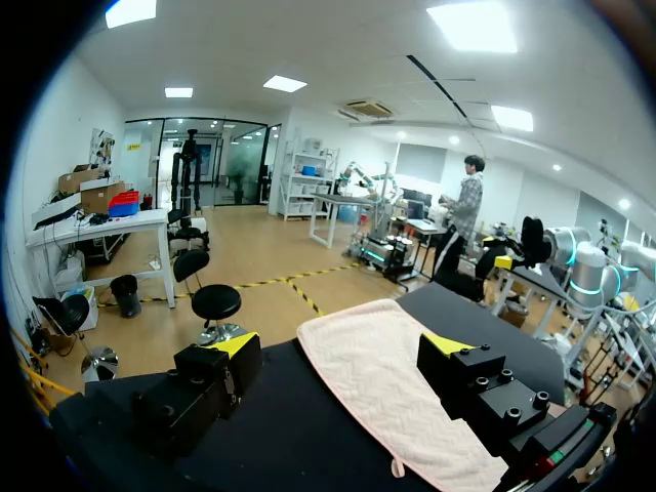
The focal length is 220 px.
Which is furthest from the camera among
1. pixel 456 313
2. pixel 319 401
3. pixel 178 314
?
pixel 178 314

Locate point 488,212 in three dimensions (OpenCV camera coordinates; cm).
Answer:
(315.8, -85.8, 366.6)

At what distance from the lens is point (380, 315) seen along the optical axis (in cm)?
55.9

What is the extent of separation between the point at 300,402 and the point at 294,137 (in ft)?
13.414

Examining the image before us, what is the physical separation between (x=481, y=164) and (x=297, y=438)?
101.54 inches

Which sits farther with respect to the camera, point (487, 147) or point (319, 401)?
point (487, 147)

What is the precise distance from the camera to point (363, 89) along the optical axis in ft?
8.380

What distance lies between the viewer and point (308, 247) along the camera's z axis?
113.83 inches

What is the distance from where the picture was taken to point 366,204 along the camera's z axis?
9.708ft

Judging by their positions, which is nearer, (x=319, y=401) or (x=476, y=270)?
(x=319, y=401)

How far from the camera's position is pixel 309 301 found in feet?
5.837

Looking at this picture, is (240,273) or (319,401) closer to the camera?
(319,401)

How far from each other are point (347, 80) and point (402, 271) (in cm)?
272.1

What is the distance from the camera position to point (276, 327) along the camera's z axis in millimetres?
1410

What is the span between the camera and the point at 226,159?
12.124 feet

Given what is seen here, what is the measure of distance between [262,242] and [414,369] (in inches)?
104.53

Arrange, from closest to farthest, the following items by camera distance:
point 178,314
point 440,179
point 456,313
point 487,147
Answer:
point 456,313 < point 178,314 < point 487,147 < point 440,179

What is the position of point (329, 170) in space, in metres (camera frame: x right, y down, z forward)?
(-0.136, -1.623, 4.025)

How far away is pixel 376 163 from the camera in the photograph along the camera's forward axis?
4.732m

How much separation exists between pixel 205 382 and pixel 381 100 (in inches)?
153.56

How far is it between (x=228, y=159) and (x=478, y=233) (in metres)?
4.944

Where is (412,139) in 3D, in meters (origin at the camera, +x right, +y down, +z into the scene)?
(1.728, -2.593, 4.243)

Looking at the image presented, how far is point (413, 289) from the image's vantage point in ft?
7.573
